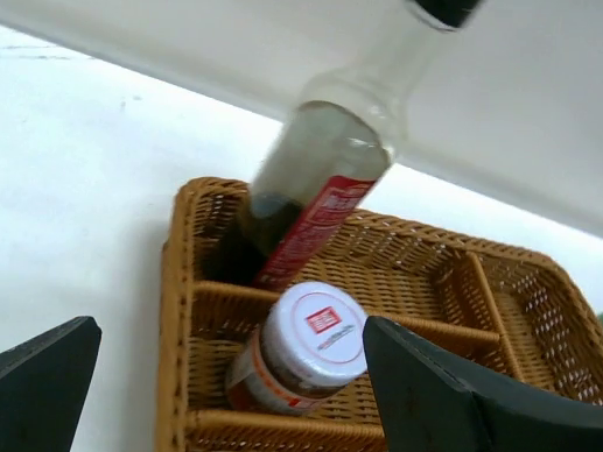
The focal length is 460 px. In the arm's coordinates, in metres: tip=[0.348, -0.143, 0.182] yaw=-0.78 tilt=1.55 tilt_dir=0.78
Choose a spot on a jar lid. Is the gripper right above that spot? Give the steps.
Jar lid: pixel (315, 323)
Where the gripper would land: (154, 439)
Error right in the image: about 0.072 m
Error up in the image: about 0.055 m
Image right, in the arm's axes = (cos(yaw), sin(yaw)) = (cos(-0.78), sin(-0.78)) = (0.711, -0.703)
Image up, in the arm's axes = (-sin(yaw), cos(yaw)) = (0.703, 0.711)
Move = error right * image right + error up * image up = 0.072 * (0.711, -0.703) + 0.055 * (0.703, 0.711) = (0.090, -0.012) m
Target = tip + move = (0.348, -0.143) + (0.090, -0.012) = (0.438, -0.155) m
Distance to move = sqrt(0.090^2 + (-0.012)^2) = 0.091 m
Lined up (within 0.02 m)? 0.091 >= 0.02, so no
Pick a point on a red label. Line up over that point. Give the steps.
Red label: pixel (341, 195)
Where the gripper would land: (154, 439)
Error right in the image: about 0.068 m
Error up in the image: about 0.109 m
Image right, in the arm's axes = (cos(yaw), sin(yaw)) = (cos(-0.78), sin(-0.78)) = (0.711, -0.703)
Image up, in the arm's axes = (-sin(yaw), cos(yaw)) = (0.703, 0.711)
Move = error right * image right + error up * image up = 0.068 * (0.711, -0.703) + 0.109 * (0.703, 0.711) = (0.125, 0.030) m
Target = tip + move = (0.348, -0.143) + (0.125, 0.030) = (0.473, -0.113) m
Distance to move = sqrt(0.125^2 + 0.030^2) = 0.129 m
Lined up already (within 0.02 m)? 0.129 >= 0.02, so no
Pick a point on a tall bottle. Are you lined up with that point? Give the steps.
Tall bottle: pixel (343, 135)
Where the gripper would land: (154, 439)
Error right in the image: about 0.056 m
Error up in the image: about 0.120 m
Image right, in the arm's axes = (cos(yaw), sin(yaw)) = (cos(-0.78), sin(-0.78)) = (0.711, -0.703)
Image up, in the arm's axes = (-sin(yaw), cos(yaw)) = (0.703, 0.711)
Move = error right * image right + error up * image up = 0.056 * (0.711, -0.703) + 0.120 * (0.703, 0.711) = (0.124, 0.046) m
Target = tip + move = (0.348, -0.143) + (0.124, 0.046) = (0.472, -0.097) m
Distance to move = sqrt(0.124^2 + 0.046^2) = 0.132 m
Lined up (within 0.02 m)? 0.132 >= 0.02, so no
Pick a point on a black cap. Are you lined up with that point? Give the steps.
Black cap: pixel (447, 11)
Where the gripper would land: (154, 439)
Error right in the image: about 0.066 m
Error up in the image: about 0.121 m
Image right, in the arm's axes = (cos(yaw), sin(yaw)) = (cos(-0.78), sin(-0.78)) = (0.711, -0.703)
Image up, in the arm's axes = (-sin(yaw), cos(yaw)) = (0.703, 0.711)
Move = error right * image right + error up * image up = 0.066 * (0.711, -0.703) + 0.121 * (0.703, 0.711) = (0.132, 0.040) m
Target = tip + move = (0.348, -0.143) + (0.132, 0.040) = (0.480, -0.103) m
Distance to move = sqrt(0.132^2 + 0.040^2) = 0.138 m
Lined up (within 0.02 m)? 0.138 >= 0.02, so no
